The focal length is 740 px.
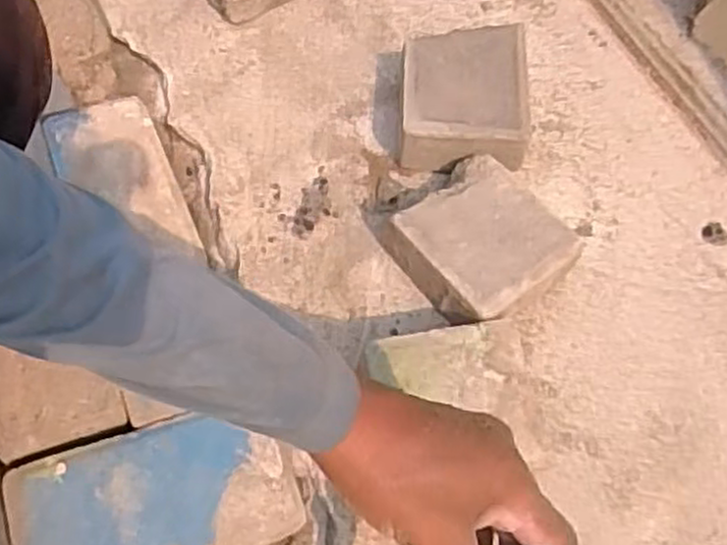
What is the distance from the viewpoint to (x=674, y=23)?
795 mm

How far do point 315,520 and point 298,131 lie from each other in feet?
1.128

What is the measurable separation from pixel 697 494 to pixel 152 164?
49.9 centimetres

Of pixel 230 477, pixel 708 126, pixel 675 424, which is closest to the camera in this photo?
pixel 230 477

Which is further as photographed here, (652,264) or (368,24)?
(368,24)

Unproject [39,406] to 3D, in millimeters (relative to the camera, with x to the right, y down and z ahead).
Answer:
(-253, 104, 548)

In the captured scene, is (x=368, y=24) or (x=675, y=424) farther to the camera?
(x=368, y=24)

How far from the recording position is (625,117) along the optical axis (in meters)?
0.733

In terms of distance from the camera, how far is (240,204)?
663mm

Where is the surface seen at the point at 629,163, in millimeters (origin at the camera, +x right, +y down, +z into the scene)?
(225, -101, 714)

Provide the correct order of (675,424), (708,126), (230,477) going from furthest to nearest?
(708,126) > (675,424) > (230,477)

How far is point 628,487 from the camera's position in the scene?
60.3 centimetres

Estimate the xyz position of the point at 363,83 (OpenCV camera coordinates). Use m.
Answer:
(-0.005, -0.187, 0.726)

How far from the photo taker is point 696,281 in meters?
0.676

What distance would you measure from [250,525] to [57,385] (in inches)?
7.11

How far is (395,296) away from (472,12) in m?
0.325

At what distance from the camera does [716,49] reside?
0.762m

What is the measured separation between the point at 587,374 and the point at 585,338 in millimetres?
29

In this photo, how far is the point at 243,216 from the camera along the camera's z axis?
2.154 ft

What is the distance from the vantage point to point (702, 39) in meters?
0.768

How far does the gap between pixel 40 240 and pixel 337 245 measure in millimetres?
396

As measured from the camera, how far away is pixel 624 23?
0.790 meters
